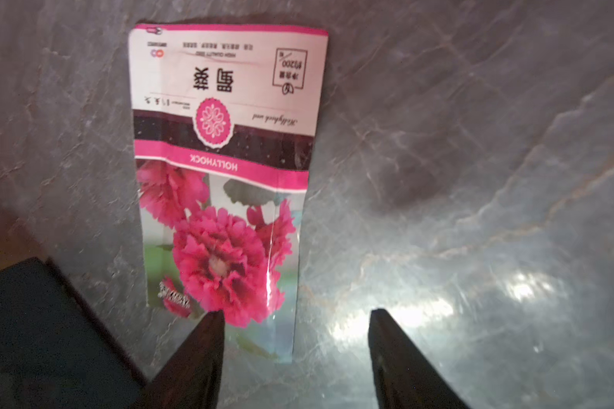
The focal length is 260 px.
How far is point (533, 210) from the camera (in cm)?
10.2
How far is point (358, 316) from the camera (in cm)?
14.0
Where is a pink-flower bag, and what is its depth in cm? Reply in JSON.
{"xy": [226, 84], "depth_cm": 13.3}
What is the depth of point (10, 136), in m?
0.21
